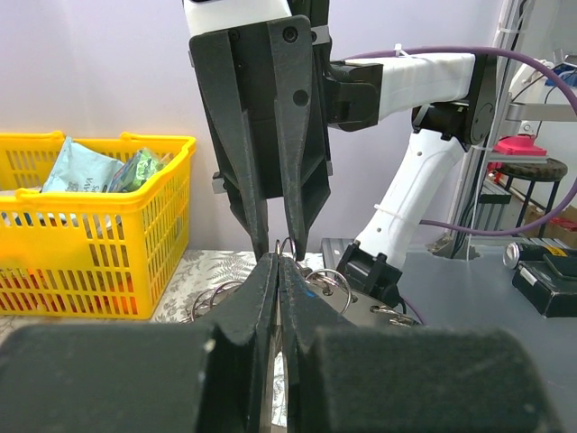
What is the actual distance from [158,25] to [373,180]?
0.528m

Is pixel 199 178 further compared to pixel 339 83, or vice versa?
pixel 199 178

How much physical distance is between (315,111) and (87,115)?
2.210 ft

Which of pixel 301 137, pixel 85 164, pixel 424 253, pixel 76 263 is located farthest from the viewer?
pixel 424 253

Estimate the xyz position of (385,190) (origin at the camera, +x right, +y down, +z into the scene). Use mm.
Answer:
(233, -65, 794)

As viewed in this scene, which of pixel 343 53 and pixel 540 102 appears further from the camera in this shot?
pixel 540 102

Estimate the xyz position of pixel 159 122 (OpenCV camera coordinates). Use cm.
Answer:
(-25.0, -19.9, 72.0)

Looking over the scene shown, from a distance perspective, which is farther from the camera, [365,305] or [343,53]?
[343,53]

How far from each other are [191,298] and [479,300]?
0.529 meters

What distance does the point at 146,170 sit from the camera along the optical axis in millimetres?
614

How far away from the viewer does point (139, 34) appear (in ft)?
2.140

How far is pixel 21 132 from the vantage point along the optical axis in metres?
0.728

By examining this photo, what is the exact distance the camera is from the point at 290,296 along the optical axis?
0.315 ft

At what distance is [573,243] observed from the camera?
2104mm

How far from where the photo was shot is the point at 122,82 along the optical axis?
0.688m

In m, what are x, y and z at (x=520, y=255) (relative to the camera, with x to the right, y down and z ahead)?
(0.478, 0.072, 0.698)

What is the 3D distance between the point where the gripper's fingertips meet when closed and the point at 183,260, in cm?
64.6

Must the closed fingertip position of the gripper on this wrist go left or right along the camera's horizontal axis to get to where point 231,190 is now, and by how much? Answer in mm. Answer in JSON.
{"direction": "left", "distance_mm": 30}

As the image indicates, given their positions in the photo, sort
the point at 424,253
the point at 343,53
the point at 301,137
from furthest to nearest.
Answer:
the point at 424,253
the point at 343,53
the point at 301,137

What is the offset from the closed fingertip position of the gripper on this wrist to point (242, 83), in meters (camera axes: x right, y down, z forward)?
(-0.019, -0.090, 0.038)

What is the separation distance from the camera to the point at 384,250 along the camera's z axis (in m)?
0.493

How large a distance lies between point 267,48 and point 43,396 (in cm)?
18.6

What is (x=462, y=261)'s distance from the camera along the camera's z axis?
768 mm

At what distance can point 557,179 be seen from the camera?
1662 millimetres

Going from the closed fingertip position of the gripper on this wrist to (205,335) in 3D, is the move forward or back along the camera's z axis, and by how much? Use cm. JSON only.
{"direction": "back", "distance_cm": 11.7}

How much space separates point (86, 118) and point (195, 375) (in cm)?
82.1

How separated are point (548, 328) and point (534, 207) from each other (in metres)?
2.162
